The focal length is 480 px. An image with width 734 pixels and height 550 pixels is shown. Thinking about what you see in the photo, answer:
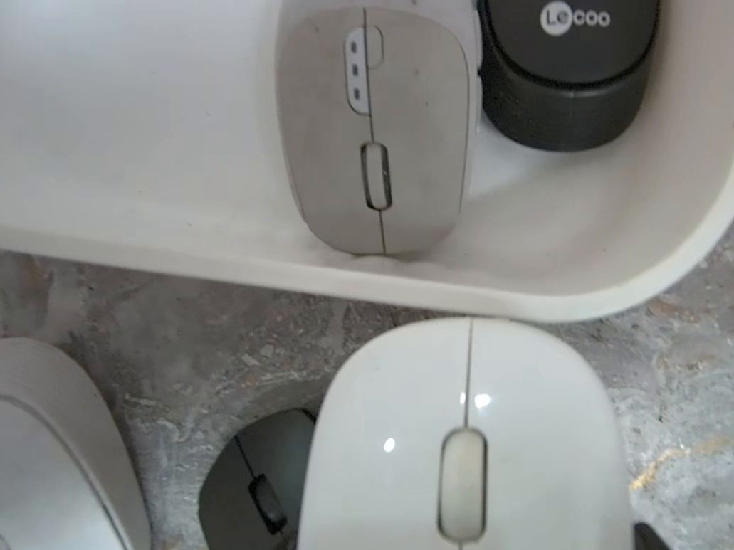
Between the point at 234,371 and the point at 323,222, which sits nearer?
the point at 323,222

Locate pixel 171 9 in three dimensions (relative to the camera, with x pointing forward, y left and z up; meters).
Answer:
(0.185, 0.065, 0.087)

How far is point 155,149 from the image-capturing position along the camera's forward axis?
0.615 ft

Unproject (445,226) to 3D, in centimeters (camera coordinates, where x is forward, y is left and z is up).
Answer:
(14.2, -2.4, 1.3)

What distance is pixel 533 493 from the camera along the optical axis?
69 millimetres

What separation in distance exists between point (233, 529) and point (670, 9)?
201mm

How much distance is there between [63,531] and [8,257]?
0.09 meters

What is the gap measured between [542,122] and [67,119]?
0.17 meters

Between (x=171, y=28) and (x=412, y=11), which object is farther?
(x=171, y=28)

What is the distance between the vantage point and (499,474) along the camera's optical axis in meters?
0.07

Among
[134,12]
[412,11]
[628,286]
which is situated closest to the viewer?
[628,286]

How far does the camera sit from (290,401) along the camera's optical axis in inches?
7.14

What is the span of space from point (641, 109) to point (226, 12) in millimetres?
148

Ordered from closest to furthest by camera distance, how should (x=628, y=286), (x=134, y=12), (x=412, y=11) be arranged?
(x=628, y=286) → (x=412, y=11) → (x=134, y=12)

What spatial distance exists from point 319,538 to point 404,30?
0.380 ft

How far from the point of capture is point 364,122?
13.6 cm

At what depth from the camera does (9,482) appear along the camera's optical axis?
0.547 feet

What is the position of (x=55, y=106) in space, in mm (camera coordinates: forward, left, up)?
(194, 105, 56)

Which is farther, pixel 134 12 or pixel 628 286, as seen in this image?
pixel 134 12

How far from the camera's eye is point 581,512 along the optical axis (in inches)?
2.65

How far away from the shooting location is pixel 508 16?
0.13 metres

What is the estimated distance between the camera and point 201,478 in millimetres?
188
